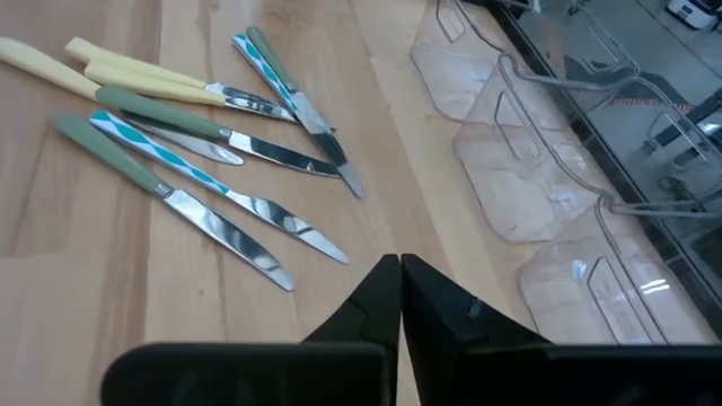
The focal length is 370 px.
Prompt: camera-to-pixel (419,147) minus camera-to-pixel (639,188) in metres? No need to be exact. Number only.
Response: -0.07

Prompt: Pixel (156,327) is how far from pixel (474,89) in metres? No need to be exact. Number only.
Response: 0.46

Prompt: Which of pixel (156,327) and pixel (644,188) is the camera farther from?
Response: pixel (644,188)

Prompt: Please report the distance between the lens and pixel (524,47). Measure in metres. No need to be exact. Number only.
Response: 0.62

